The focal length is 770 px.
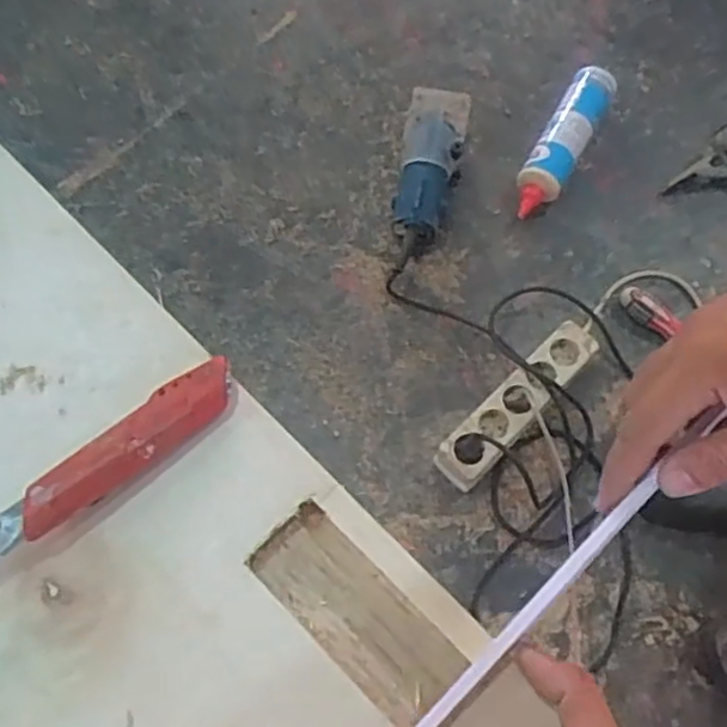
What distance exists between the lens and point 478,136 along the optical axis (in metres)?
1.18

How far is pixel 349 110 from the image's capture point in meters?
1.21

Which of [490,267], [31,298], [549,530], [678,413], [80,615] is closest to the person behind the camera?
[678,413]

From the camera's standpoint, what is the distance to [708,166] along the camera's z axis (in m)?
1.15

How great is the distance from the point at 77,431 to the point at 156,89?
96.6cm

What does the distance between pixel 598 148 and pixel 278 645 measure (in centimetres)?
101.0

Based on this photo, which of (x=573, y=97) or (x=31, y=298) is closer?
(x=31, y=298)

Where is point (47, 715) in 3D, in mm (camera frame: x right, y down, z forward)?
(-157, 175, 380)

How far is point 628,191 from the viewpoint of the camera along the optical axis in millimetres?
1148

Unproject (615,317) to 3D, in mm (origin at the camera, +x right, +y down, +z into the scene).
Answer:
(345, -63, 1050)

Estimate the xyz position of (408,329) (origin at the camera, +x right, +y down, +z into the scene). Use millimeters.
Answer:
(63, -48, 1067)

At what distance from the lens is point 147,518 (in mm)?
415

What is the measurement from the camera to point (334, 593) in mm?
413

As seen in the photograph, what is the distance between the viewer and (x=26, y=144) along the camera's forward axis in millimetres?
1210

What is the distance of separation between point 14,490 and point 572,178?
966mm

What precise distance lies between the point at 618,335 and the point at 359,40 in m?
0.65

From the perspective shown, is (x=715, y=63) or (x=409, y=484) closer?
(x=409, y=484)

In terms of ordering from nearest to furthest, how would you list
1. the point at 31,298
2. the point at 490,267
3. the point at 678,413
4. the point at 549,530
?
the point at 678,413 → the point at 31,298 → the point at 549,530 → the point at 490,267

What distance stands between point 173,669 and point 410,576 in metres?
0.13

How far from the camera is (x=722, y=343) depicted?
0.35 metres

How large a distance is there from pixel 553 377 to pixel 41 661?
733 millimetres

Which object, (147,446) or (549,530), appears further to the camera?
(549,530)

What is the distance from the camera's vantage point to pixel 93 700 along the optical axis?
15.05 inches
